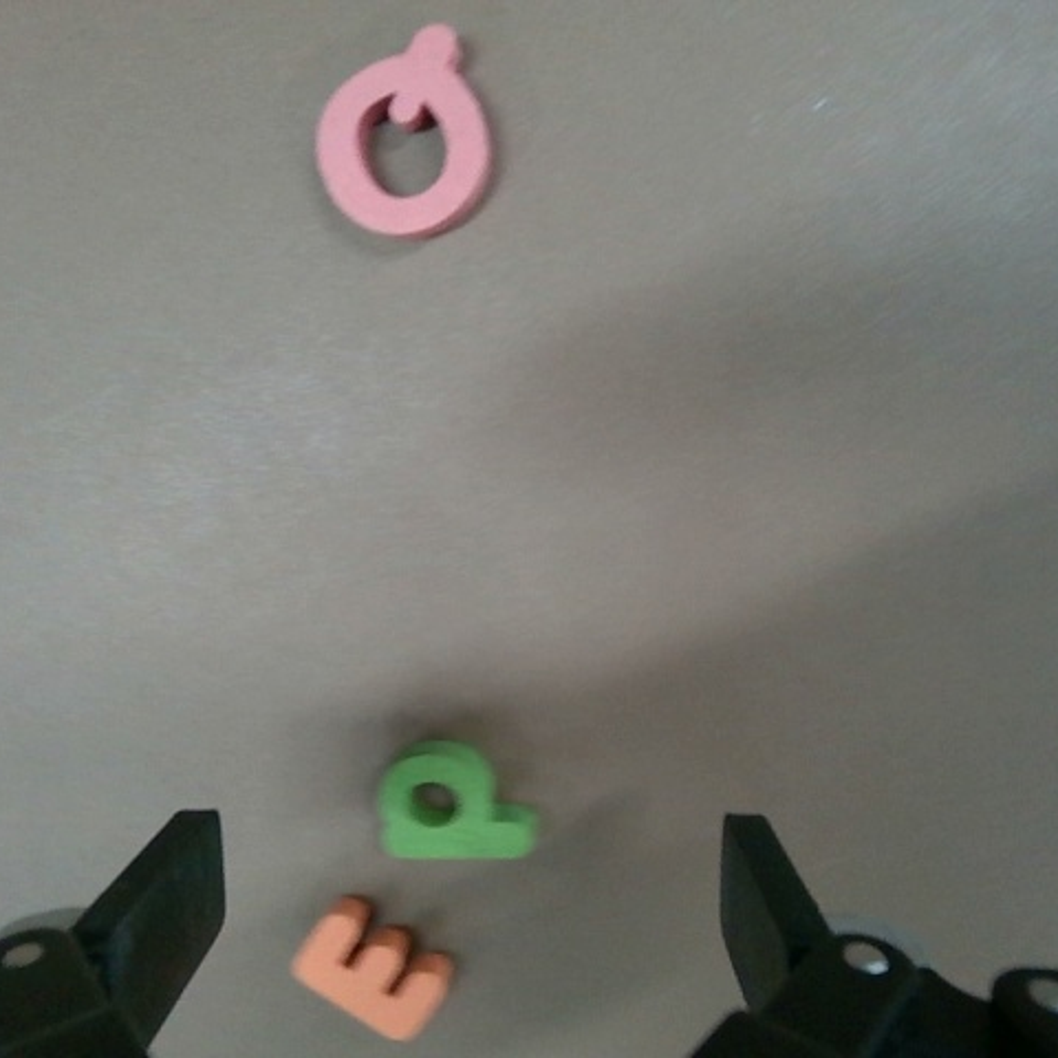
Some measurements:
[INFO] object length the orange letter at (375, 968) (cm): 3.3
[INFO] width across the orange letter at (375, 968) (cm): 2.2
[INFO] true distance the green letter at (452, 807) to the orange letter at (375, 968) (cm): 4.1
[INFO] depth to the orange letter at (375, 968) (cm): 19.1
